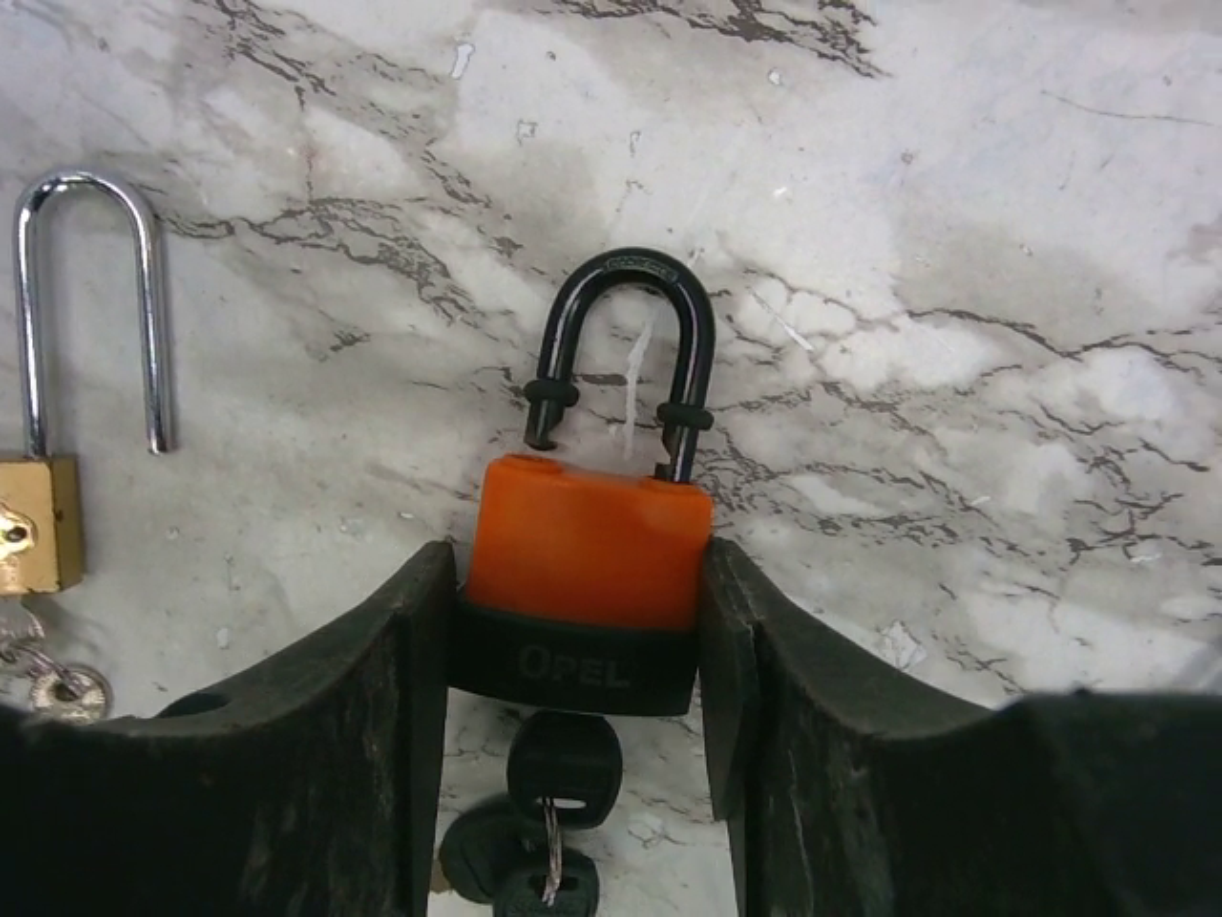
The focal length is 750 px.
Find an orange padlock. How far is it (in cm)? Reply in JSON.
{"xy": [583, 581], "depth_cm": 13.2}
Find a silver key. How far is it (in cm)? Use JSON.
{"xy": [69, 692], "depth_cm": 15.3}
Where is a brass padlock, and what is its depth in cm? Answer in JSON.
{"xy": [41, 491], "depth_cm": 13.9}
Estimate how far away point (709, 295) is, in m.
0.15
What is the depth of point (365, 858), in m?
0.08
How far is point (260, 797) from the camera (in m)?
0.06
